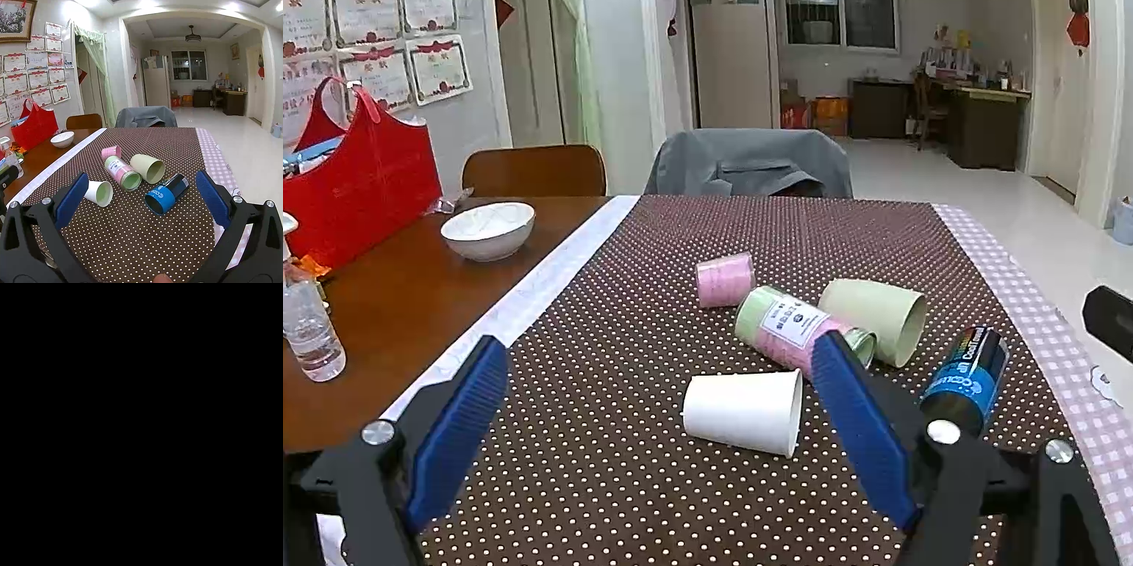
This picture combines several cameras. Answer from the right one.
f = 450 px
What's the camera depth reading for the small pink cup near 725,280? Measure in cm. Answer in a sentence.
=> It's about 51.6 cm away.
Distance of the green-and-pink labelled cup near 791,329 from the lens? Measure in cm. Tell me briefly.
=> Looks like 39.5 cm.
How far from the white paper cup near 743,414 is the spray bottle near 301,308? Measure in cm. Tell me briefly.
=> roughly 49.3 cm
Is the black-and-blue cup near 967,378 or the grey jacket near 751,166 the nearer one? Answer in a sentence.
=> It's the black-and-blue cup.
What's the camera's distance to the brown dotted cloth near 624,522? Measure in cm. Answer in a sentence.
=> It's about 27.6 cm away.
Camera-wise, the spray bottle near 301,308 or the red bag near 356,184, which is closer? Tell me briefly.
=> Closer: the spray bottle
